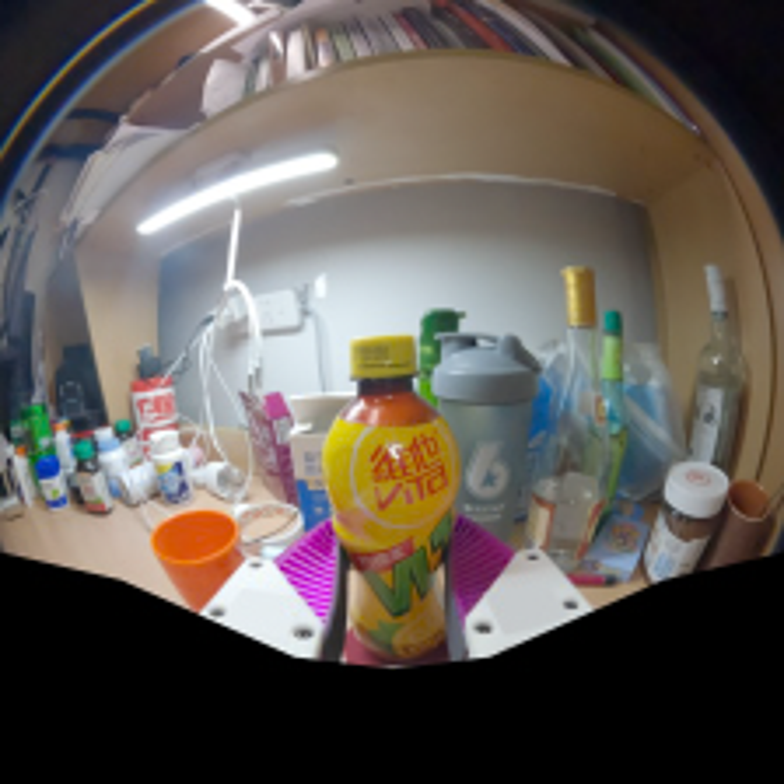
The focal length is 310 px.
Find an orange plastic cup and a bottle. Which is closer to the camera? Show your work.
Orange plastic cup: pixel (197, 547), depth ≈ 19.5 cm
Bottle: pixel (390, 460), depth ≈ 9.7 cm
Depths: 9.7 < 19.5
Answer: bottle
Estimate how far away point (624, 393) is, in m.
0.264
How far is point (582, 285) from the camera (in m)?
0.205
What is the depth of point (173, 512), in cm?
32.9
